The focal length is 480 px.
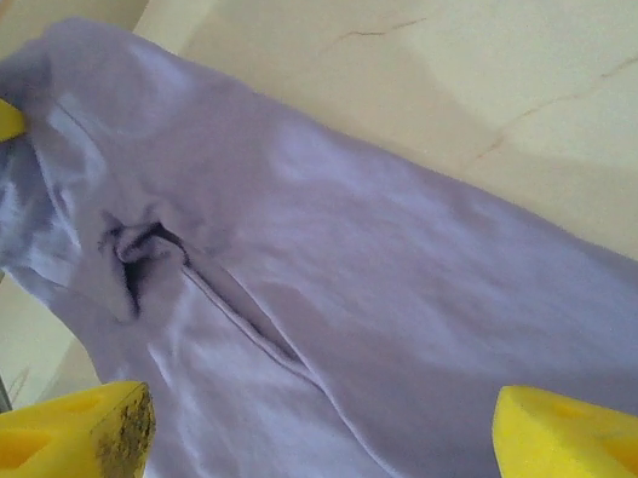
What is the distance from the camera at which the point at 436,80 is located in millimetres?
262

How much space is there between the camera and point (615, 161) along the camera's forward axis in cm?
19.0

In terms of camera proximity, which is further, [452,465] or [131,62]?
[131,62]

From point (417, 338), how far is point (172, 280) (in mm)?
191

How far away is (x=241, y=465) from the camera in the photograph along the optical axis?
25.2 cm

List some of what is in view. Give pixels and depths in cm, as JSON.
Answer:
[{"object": "t-shirt", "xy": [356, 310], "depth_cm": 24.1}]

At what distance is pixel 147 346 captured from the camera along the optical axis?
0.33m

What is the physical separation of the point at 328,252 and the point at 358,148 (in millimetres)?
65

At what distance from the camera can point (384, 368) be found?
0.723 feet

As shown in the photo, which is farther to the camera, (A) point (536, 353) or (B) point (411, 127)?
(B) point (411, 127)

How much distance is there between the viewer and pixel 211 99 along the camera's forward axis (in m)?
0.34

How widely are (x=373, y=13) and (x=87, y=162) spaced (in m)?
0.23

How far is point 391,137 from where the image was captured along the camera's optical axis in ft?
0.88

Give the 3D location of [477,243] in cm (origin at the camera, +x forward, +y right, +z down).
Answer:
(21.3, 7.1, 0.2)

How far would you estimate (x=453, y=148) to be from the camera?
0.24 m

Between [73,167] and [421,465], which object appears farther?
[73,167]

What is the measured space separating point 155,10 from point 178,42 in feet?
0.40

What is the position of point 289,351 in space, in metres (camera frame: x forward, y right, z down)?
(0.259, -0.016, 0.061)
